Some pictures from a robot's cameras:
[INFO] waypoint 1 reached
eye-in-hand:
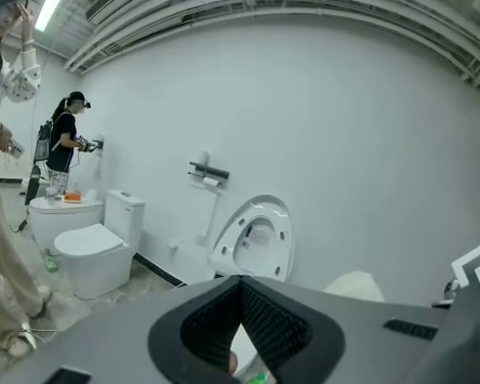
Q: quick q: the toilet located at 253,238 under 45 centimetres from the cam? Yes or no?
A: No.
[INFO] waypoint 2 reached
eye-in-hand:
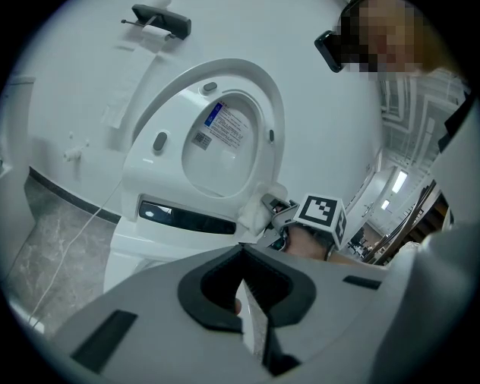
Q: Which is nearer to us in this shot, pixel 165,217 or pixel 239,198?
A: Pixel 165,217 is the nearer one.
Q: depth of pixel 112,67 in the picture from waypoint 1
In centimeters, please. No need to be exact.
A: I'd say 183 centimetres.
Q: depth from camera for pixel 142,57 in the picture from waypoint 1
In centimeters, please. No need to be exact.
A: 158 centimetres or so.
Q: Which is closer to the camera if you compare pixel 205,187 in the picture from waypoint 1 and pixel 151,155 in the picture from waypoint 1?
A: Pixel 205,187 in the picture from waypoint 1 is in front.
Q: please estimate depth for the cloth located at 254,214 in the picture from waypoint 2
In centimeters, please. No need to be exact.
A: Approximately 28 centimetres.
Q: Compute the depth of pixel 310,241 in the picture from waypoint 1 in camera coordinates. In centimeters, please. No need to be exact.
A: Its depth is about 96 centimetres.
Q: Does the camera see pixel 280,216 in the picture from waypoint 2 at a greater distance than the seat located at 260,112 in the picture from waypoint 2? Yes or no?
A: No.
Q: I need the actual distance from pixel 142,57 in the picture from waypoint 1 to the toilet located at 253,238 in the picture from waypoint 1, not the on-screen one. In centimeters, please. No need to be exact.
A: Estimated: 248 centimetres.
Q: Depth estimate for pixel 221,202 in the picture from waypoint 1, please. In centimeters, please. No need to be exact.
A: Maybe 116 centimetres.
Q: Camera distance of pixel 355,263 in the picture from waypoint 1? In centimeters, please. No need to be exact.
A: It's 87 centimetres away.
